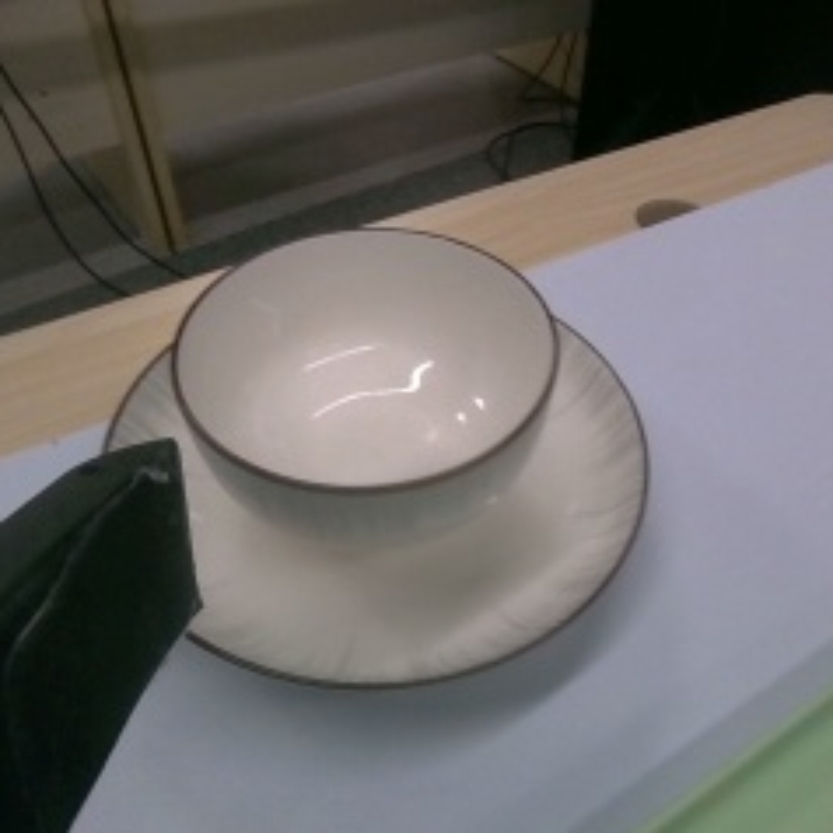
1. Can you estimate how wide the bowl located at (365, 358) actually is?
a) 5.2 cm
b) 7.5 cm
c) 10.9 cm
c
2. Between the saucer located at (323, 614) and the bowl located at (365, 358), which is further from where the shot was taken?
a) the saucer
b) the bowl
b
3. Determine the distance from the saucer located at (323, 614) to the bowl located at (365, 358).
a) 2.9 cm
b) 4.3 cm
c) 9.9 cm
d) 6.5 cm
c
